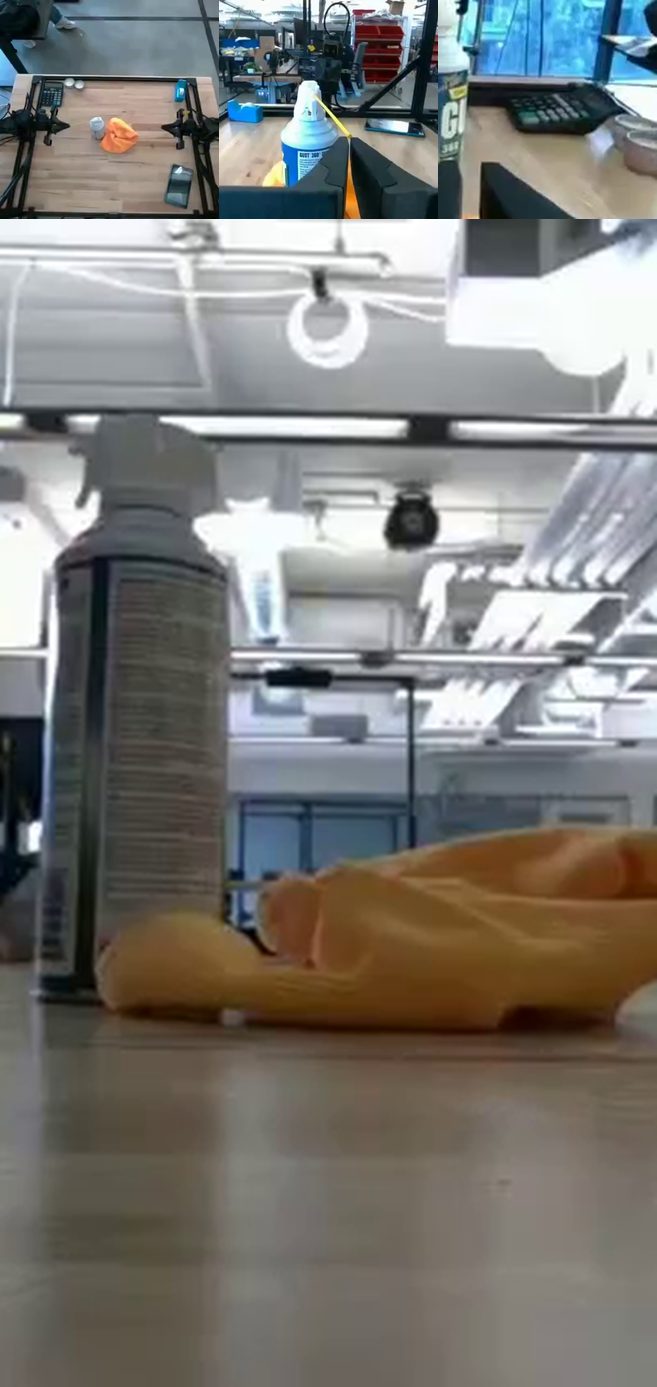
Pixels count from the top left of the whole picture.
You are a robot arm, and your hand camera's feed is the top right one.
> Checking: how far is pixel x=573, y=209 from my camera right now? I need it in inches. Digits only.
20.4
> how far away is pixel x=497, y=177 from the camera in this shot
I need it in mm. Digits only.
95
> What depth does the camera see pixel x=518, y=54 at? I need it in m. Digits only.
3.736
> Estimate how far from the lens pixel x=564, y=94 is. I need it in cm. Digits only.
81.4
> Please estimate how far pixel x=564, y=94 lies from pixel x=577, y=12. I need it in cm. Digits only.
304.7
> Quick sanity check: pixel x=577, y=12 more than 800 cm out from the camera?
no
